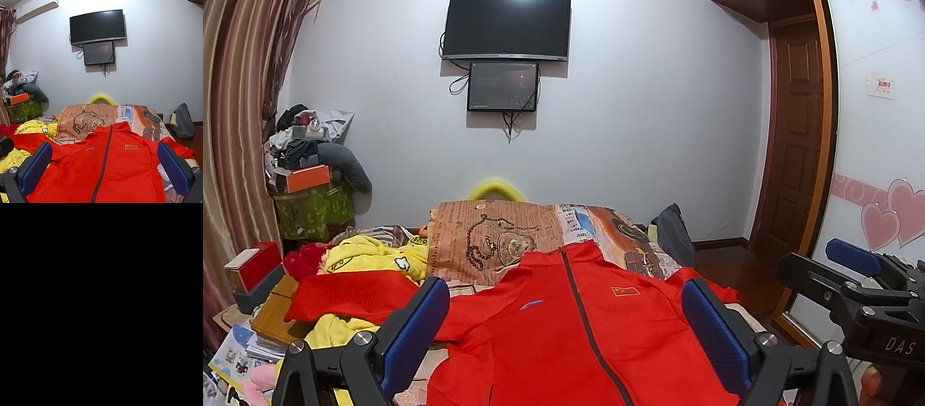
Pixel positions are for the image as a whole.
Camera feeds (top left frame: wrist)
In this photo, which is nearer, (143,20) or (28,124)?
(28,124)

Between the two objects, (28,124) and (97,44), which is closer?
(28,124)

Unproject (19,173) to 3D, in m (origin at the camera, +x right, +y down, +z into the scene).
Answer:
(-0.056, 0.048, 0.060)

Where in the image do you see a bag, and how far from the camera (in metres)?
(183, 121), 1.350 metres

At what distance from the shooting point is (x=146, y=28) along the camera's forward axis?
1.36 meters

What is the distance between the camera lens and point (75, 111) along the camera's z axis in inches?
35.70

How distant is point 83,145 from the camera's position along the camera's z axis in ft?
2.34

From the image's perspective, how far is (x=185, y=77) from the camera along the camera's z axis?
1430mm

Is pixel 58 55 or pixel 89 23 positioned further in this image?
pixel 58 55

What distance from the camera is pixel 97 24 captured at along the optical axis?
1385mm

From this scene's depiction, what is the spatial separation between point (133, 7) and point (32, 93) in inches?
73.08

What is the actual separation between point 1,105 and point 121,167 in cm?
191.2

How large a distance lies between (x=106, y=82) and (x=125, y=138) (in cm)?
113.8

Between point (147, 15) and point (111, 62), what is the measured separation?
857 mm

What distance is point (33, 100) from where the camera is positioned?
1.70 m

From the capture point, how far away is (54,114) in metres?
1.93

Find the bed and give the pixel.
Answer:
[150,117]

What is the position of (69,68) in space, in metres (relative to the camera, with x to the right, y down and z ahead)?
(-0.457, -0.466, 1.687)

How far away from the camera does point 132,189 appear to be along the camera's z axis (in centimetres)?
29.2
